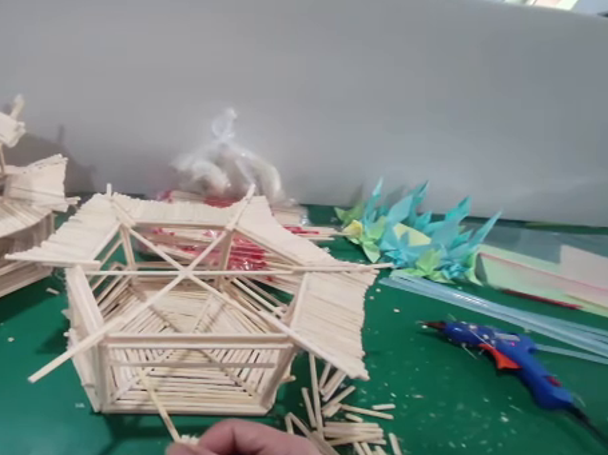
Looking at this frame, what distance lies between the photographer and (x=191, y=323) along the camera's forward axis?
41.4cm

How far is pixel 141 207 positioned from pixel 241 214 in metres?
0.103

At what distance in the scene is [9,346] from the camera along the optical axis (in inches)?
12.80

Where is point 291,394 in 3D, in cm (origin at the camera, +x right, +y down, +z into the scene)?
(-1.2, 19.9, 38.1)

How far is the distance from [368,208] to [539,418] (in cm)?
37.6

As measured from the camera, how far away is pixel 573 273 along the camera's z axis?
2.575 feet

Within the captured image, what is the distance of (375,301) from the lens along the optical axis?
555mm

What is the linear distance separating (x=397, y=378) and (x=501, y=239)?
0.512 metres

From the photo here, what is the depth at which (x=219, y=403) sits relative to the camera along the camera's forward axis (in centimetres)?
34.1

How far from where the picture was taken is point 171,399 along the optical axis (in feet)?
1.083

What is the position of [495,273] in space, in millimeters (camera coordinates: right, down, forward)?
(275, 93, 718)

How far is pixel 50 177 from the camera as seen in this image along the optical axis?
412mm

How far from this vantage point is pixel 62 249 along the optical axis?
12.30 inches

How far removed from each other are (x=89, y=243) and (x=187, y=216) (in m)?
0.112

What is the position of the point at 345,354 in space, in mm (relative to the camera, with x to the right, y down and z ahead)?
(25, 111, 287)

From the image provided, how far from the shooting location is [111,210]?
0.381m
